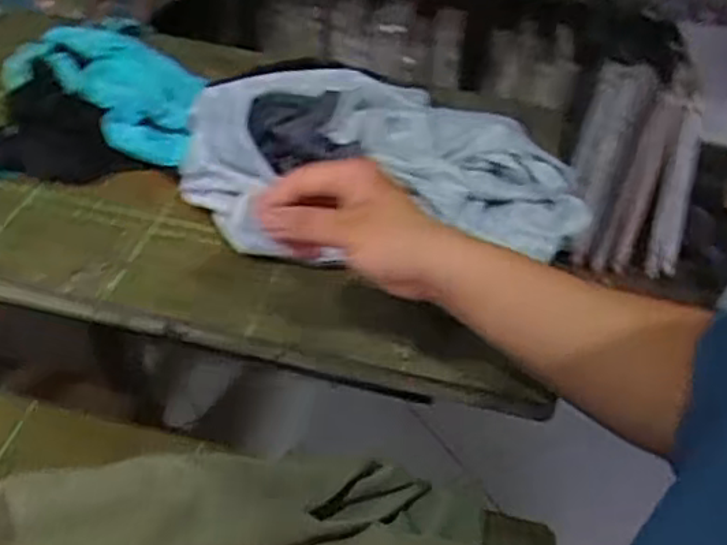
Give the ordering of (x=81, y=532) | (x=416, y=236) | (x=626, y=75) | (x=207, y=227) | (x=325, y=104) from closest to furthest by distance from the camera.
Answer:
(x=81, y=532)
(x=416, y=236)
(x=207, y=227)
(x=325, y=104)
(x=626, y=75)

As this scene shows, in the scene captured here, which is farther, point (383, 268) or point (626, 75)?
point (626, 75)

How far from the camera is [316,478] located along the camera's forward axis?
0.41 metres

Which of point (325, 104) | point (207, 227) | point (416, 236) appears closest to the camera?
point (416, 236)

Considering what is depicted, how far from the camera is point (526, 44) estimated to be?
1.90 metres

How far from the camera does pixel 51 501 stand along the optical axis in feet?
1.22

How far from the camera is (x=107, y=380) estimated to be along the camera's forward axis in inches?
52.71

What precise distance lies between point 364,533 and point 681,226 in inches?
78.50

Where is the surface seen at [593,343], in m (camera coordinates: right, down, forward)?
(0.133, 0.041, 0.452)

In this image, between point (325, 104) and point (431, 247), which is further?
point (325, 104)

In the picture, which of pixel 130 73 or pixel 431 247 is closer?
pixel 431 247

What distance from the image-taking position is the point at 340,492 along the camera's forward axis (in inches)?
16.21

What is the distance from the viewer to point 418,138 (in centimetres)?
62.3

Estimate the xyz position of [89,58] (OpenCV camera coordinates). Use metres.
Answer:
(-0.265, -0.208, 0.741)

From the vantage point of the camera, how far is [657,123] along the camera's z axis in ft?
6.23

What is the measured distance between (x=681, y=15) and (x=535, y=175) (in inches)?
65.29

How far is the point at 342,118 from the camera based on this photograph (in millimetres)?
662

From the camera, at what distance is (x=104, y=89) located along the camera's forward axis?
0.67 metres

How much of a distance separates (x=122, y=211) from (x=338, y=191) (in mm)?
228

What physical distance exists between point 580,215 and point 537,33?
1429 millimetres

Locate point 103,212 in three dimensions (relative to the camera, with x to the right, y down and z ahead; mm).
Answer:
(-201, -47, 592)

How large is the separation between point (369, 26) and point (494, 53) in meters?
0.31

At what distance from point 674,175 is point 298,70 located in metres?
1.60
